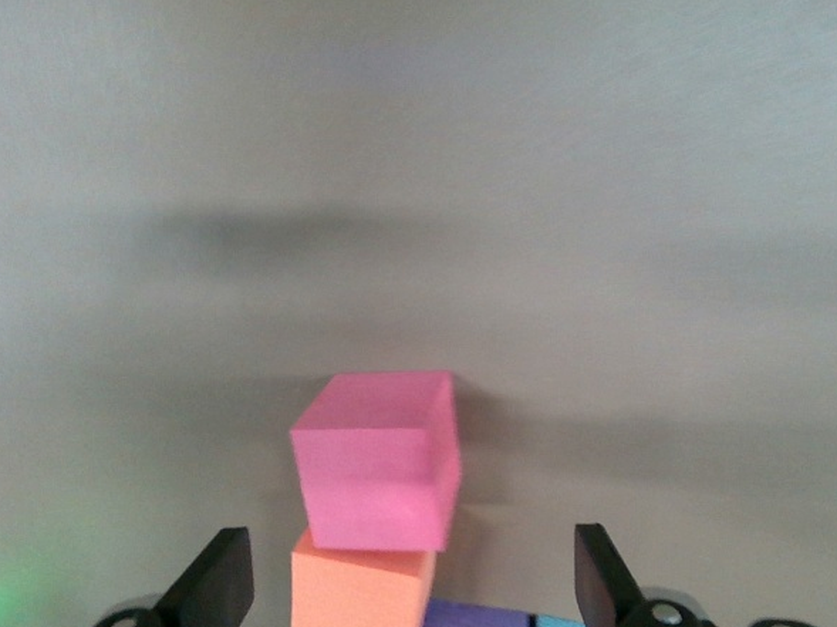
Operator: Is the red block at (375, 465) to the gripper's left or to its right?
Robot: left
